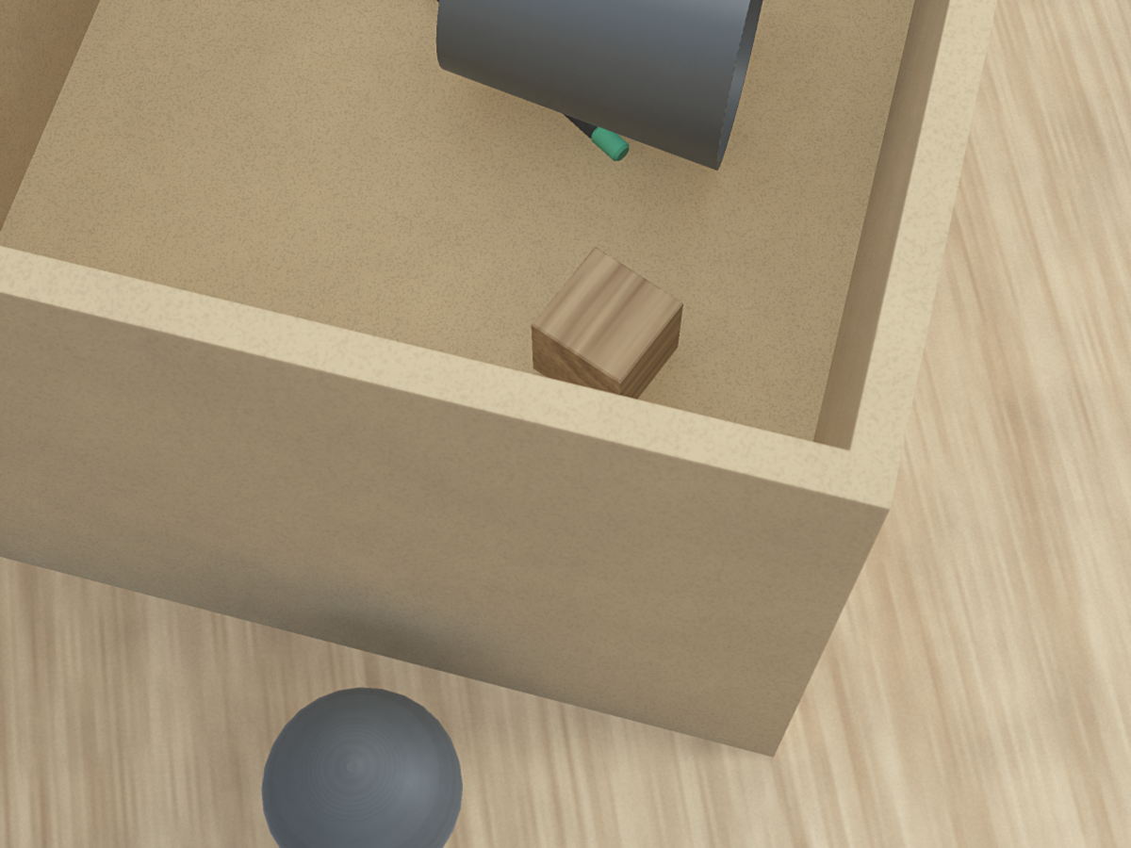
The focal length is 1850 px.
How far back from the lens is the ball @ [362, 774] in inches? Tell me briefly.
Measured from the camera, the ball @ [362, 774] is 19.7 inches away.
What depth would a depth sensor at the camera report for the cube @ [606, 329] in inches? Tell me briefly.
From the lens, the cube @ [606, 329] is about 22.5 inches away.
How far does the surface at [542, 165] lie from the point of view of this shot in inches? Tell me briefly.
From the lens, the surface at [542, 165] is about 25.0 inches away.
